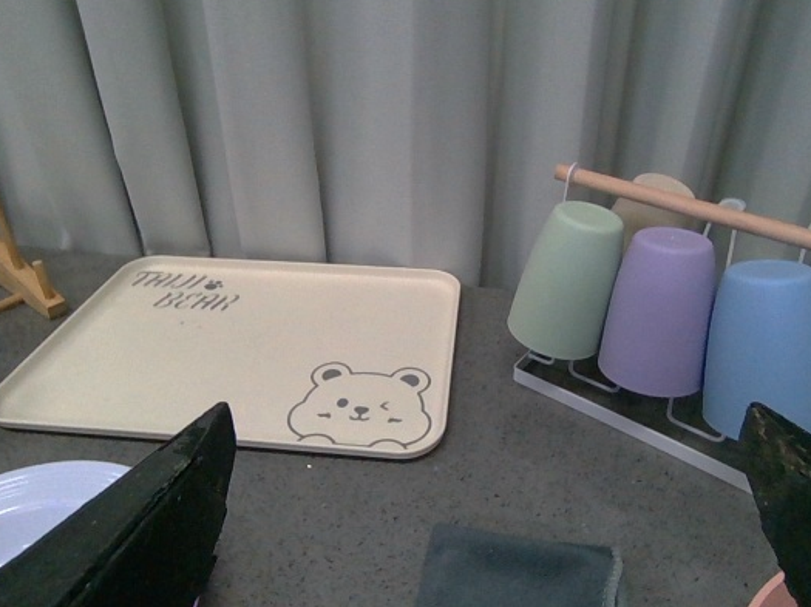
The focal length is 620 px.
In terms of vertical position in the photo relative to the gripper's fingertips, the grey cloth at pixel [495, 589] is further down.
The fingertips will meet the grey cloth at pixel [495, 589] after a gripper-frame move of 32 mm right, 268 mm down and 145 mm forward.
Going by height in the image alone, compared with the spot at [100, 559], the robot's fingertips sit higher.
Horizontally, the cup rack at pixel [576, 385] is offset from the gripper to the right.
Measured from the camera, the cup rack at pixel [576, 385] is 526 mm away.
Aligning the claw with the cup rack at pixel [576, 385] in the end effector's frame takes 120 mm right and 271 mm down.
